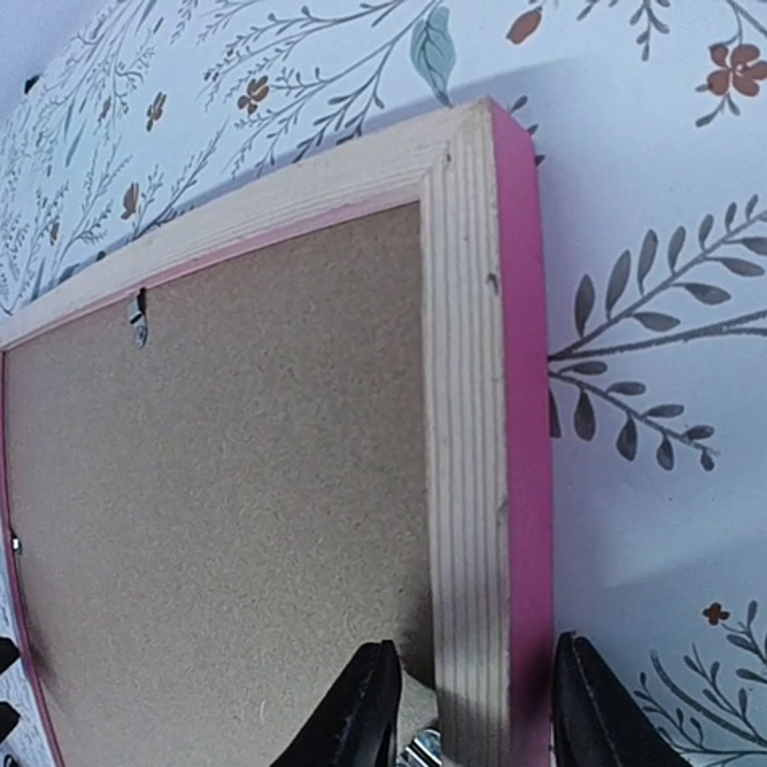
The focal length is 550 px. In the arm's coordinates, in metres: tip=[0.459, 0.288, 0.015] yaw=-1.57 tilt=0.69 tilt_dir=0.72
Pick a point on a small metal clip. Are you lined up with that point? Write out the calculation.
Small metal clip: pixel (136, 310)
Where the gripper would land if it went straight down: (474, 665)
Offset right in the picture ≈ -0.124 m
Offset up in the picture ≈ 0.083 m
Picture right, in the arm's axes = (cos(yaw), sin(yaw)) = (cos(-1.57), sin(-1.57)) = (0.001, -1.000)
Picture up, in the arm's axes = (-sin(yaw), cos(yaw)) = (1.000, 0.001)
Move = offset right * picture right + offset up * picture up = -0.124 * (0.001, -1.000) + 0.083 * (1.000, 0.001) = (0.083, 0.124) m
New position = tip + move = (0.459, 0.288) + (0.083, 0.124) = (0.542, 0.412) m
Distance to move = sqrt(0.083^2 + 0.124^2) = 0.149 m
Lined up (within 0.02 m)? 0.149 >= 0.02, so no
